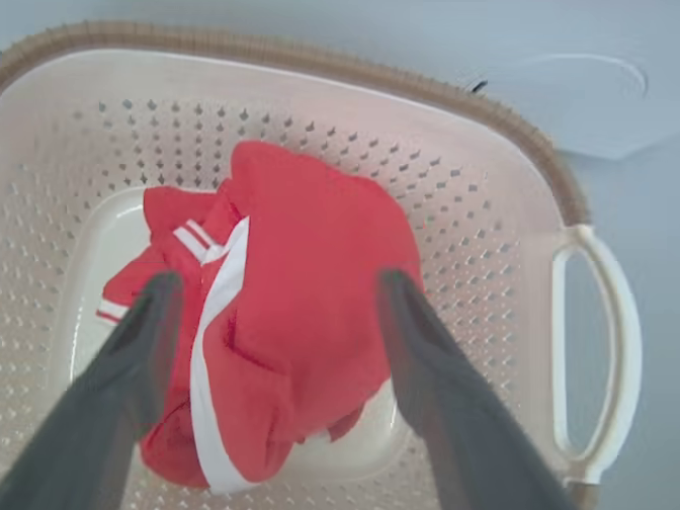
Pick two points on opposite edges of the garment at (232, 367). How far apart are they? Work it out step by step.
Physical size ≈ 19.3 cm
Endpoints: (185, 484), (316, 159)
Size in pixels = √((316 − 185)² + (484 − 159)²) = 350 px
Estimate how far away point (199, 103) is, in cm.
27.5
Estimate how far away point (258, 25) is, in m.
0.29
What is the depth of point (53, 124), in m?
0.27
